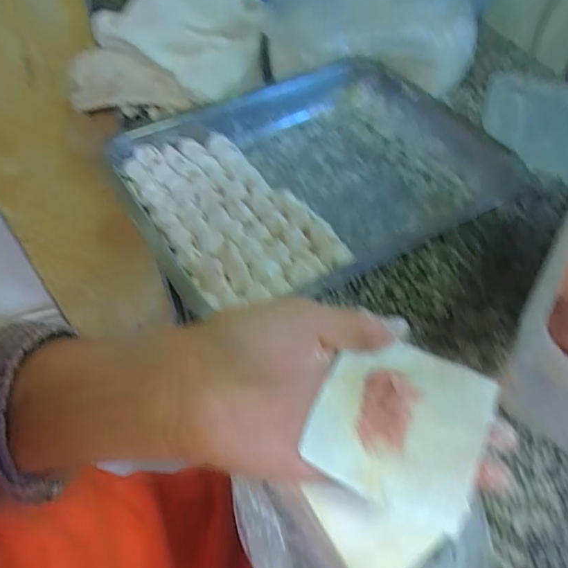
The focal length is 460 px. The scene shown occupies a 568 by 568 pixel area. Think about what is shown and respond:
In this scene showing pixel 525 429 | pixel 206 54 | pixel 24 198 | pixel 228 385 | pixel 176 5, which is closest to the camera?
pixel 228 385

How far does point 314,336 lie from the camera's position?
216 mm

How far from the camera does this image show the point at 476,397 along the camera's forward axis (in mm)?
218

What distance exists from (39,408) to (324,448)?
13.3 cm

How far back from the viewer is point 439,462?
20.8cm

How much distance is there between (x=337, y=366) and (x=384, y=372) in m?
0.023

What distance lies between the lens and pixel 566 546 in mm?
282

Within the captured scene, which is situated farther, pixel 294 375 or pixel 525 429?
pixel 525 429

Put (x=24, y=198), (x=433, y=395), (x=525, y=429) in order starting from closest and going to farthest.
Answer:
(x=433, y=395) → (x=525, y=429) → (x=24, y=198)

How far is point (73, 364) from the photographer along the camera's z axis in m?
0.216

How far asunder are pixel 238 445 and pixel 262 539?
0.320 feet

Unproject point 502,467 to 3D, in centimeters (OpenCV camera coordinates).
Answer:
(9.6, 8.0, 20.0)

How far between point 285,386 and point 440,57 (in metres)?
0.519

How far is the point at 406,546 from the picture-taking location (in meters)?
0.242

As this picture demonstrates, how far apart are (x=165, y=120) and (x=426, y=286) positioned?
33.8cm

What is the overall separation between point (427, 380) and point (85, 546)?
1.213ft

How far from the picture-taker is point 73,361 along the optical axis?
0.217 metres

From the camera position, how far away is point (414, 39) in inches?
20.73

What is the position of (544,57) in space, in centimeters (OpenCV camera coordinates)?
(67.1, -58.3, 116.8)

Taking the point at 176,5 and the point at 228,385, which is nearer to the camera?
the point at 228,385

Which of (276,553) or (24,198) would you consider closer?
(276,553)

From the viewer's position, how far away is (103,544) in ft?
1.416

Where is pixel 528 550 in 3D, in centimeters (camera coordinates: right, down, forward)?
(15.1, 16.4, 28.0)
